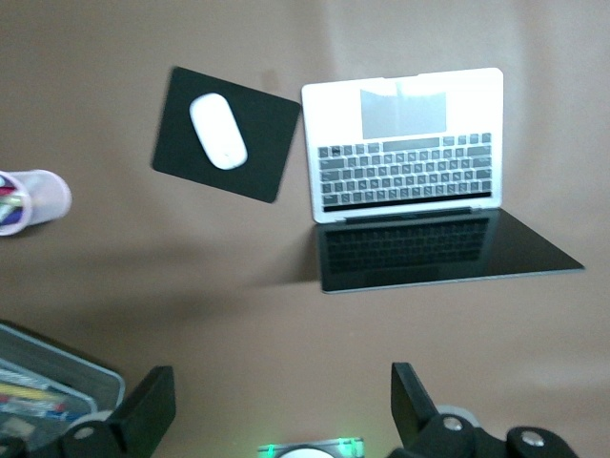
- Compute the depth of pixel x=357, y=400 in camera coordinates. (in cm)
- 66.4cm.
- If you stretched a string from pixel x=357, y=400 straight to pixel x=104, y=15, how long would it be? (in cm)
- 74.5cm.
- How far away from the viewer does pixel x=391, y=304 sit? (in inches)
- 24.8in.
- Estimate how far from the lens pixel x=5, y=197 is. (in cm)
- 50.7cm.
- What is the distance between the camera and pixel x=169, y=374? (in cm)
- 14.5cm.
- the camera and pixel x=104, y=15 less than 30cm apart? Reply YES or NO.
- NO.
